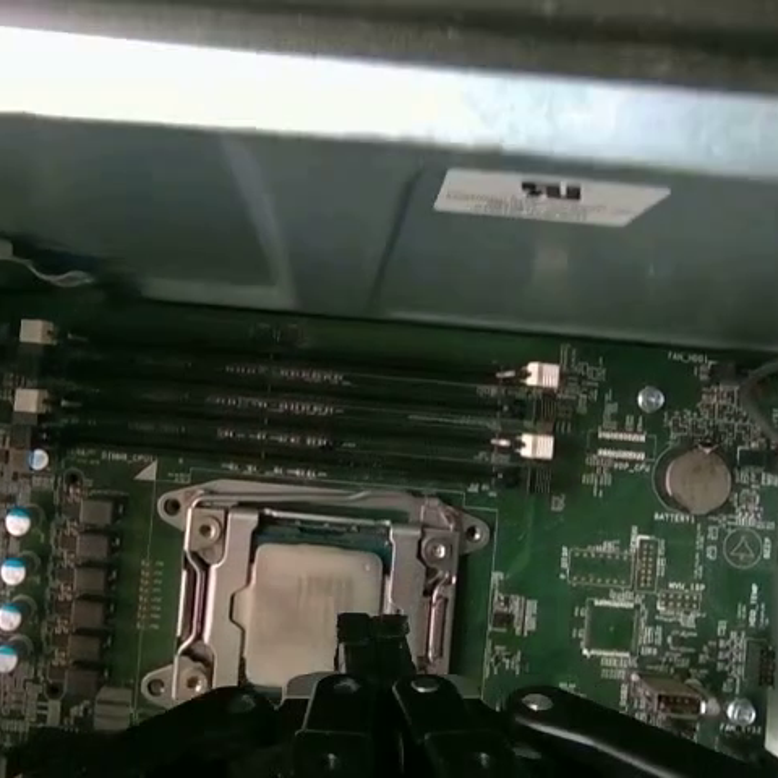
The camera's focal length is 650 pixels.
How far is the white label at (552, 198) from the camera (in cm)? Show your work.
Actual size ~ 3.0 cm
Opposite edges: (441, 188), (649, 207)
Size in the image = sqrt((649 - 441)**2 + (207 - 188)**2) = 209 px
Depth = focal length * actual size / size in the image = 650 * 3.0 / 209 = 9.3 cm
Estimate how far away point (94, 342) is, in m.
0.20
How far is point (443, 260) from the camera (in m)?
0.13
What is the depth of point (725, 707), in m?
0.20
